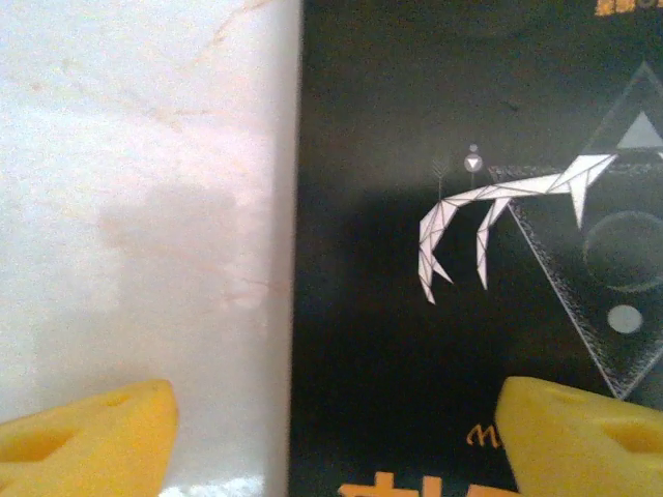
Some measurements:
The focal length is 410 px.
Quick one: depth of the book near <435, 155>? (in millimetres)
About 88 millimetres from the camera.
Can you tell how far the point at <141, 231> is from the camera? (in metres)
Looks like 0.099 metres.
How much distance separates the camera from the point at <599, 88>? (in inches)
Approximately 3.2 inches.
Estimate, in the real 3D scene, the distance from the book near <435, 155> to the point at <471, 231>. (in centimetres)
About 1.8 centimetres, straight-line.
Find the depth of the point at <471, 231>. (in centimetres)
Its depth is about 8.7 centimetres.
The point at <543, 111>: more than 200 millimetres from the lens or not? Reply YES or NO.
NO
